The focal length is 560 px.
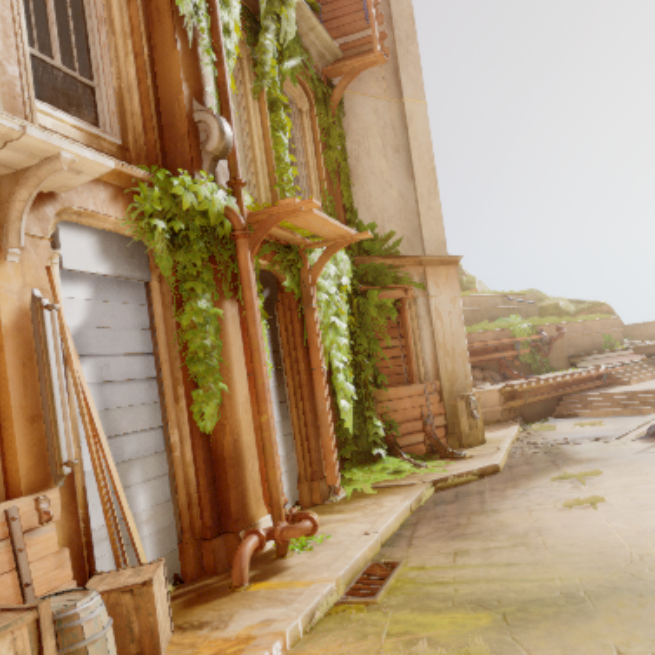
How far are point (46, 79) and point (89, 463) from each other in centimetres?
396

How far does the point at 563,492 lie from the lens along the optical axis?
7924 millimetres

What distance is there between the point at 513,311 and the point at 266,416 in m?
18.5

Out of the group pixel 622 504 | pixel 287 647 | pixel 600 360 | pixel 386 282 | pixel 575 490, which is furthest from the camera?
pixel 600 360

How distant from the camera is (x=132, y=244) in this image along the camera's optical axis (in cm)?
659

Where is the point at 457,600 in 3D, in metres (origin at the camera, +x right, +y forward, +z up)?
(1.23, 4.98, -2.56)

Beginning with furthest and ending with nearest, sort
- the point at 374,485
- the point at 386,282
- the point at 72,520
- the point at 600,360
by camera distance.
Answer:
the point at 600,360, the point at 386,282, the point at 374,485, the point at 72,520

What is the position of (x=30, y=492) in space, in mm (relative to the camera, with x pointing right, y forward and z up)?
(-2314, 4793, -1330)

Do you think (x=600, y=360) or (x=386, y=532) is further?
(x=600, y=360)

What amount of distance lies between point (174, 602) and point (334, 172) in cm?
893

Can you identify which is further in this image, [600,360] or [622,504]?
[600,360]

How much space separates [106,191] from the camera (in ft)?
20.2

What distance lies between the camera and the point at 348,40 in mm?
13123

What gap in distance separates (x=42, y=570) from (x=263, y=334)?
13.1 ft

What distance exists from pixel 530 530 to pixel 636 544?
52.7 inches

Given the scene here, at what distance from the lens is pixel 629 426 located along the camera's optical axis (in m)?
12.8

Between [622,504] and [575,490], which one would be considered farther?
[575,490]

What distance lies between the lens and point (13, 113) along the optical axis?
537 cm

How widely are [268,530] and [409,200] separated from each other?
906 centimetres

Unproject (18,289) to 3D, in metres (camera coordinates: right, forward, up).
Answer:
(-2.48, 5.04, 0.30)

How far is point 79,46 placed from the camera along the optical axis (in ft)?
22.6

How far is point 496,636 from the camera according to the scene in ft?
13.7

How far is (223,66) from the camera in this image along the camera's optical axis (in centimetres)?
760
